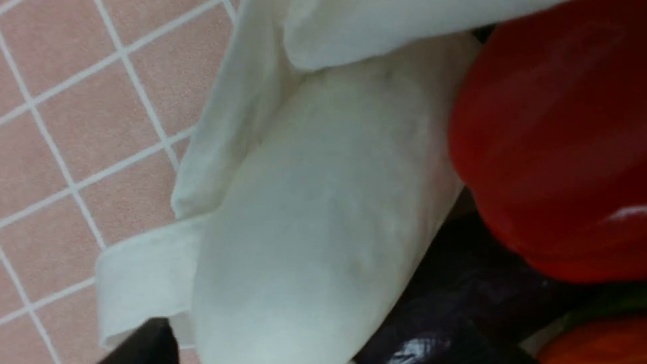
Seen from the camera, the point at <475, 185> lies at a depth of 15.1 cm.
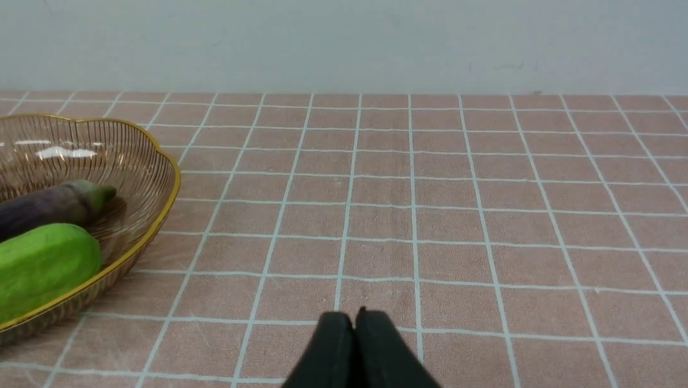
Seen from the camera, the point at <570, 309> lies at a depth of 33.3 cm.
